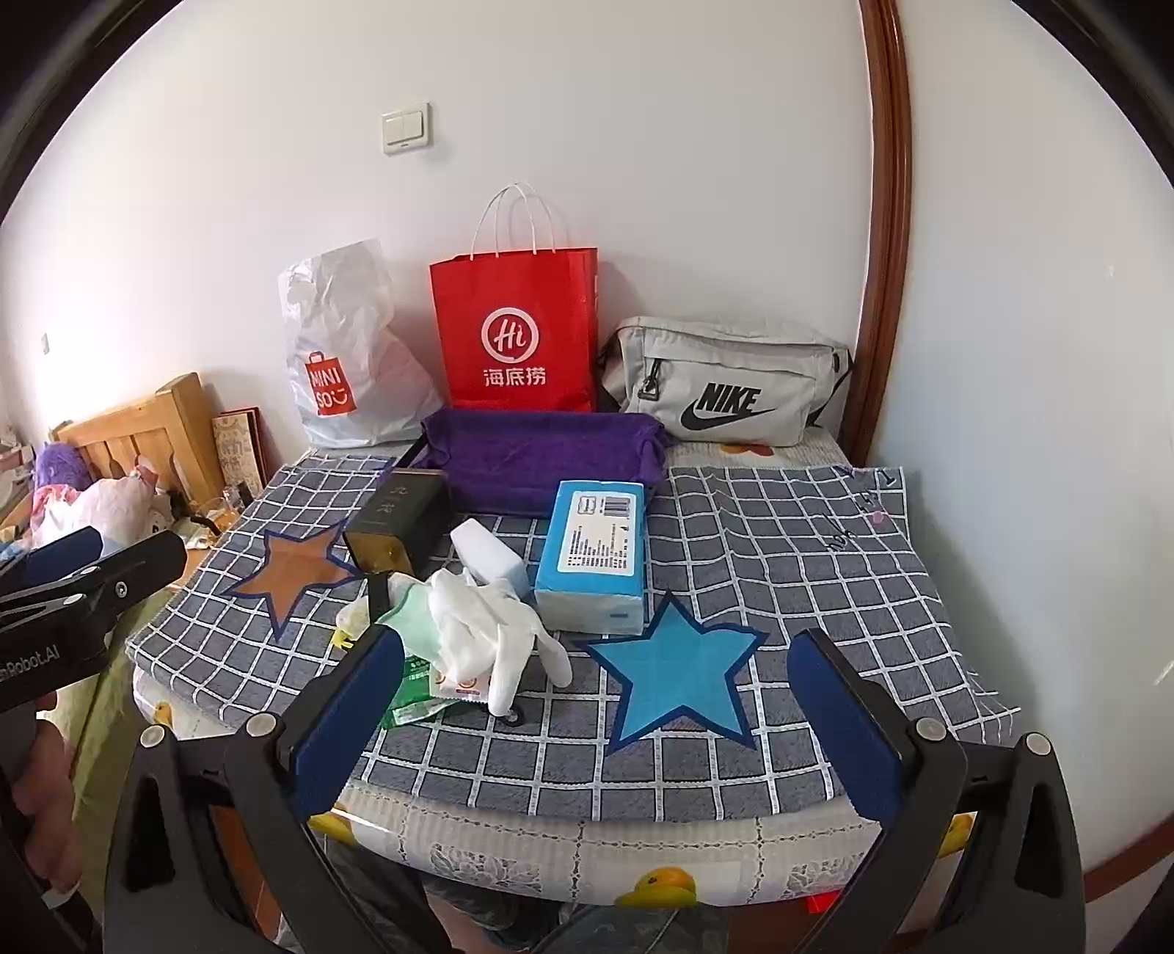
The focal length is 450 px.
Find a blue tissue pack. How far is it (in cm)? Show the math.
Location: (588, 588)
Opposite edges: (541, 557), (644, 558)
Span in pixels = sqrt((644 - 541)**2 + (558 - 557)**2) = 103 px
Actual span ~ 8.9 cm
Depth = focal length * actual span / span in pixels = 450 * 8.9 / 103 = 38.9 cm
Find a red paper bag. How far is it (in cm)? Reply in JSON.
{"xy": [515, 316], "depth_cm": 59.9}
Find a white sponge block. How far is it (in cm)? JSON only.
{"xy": [486, 558], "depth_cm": 39.9}
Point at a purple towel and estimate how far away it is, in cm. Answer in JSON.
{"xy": [507, 461], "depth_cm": 62.1}
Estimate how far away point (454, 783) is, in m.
0.268
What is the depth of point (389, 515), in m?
0.428
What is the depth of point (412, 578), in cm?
40.8
